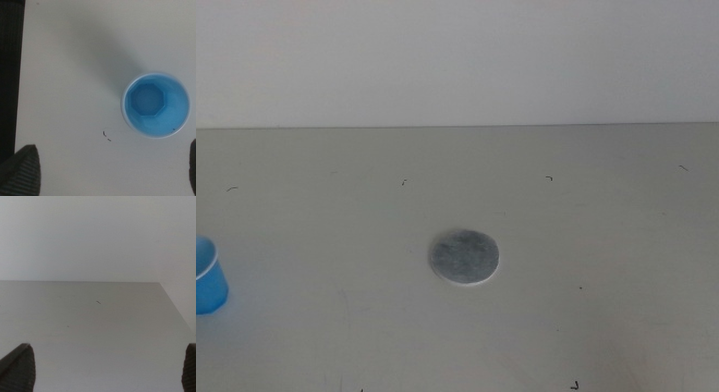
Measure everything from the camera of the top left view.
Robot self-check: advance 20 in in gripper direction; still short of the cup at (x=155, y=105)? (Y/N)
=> N
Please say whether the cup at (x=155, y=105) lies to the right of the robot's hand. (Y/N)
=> Y
